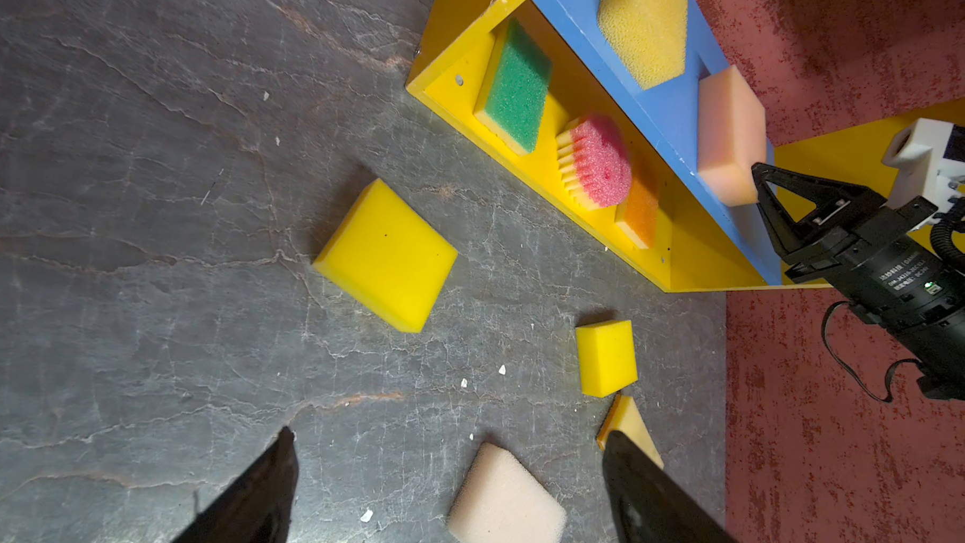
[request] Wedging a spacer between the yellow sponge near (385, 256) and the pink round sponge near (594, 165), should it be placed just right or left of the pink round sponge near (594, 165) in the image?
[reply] Left
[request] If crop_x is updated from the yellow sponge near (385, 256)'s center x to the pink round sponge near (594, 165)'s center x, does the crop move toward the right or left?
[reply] Right
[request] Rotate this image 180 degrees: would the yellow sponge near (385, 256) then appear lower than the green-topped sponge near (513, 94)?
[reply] No
